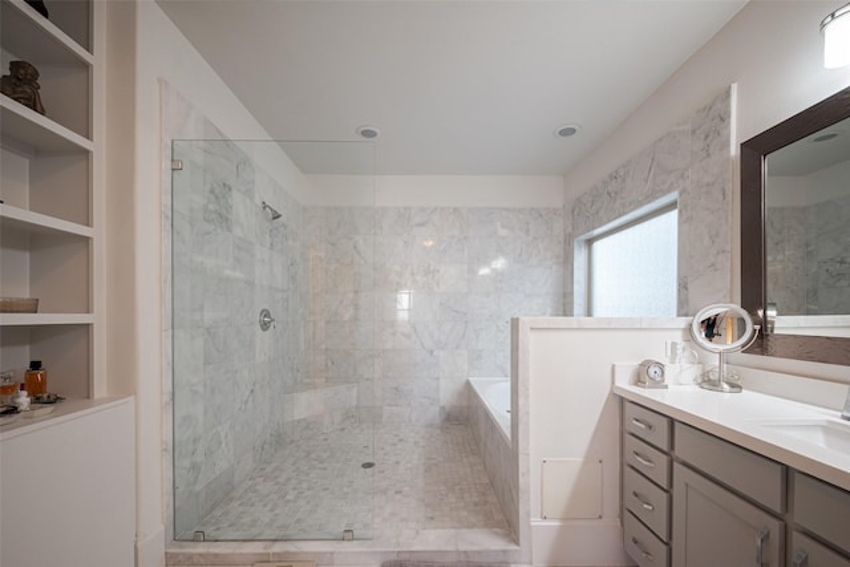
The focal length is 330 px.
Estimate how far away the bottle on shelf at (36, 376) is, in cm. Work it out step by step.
Endpoints: (35, 359), (35, 397)
Physical size ≈ 13.3 cm
Size in pixels = 397 − 359 = 38 px
Distance from the camera = focal length × physical size / size in pixels = 330 × 13.3 / 38 = 115.5 cm
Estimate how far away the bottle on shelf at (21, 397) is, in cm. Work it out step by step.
Endpoints: (19, 383), (26, 410)
Physical size ≈ 9.1 cm
Size in pixels = √((26 − 19)² + (410 − 383)²) = 28 px
Distance from the camera = focal length × physical size / size in pixels = 330 × 9.1 / 28 = 107.2 cm
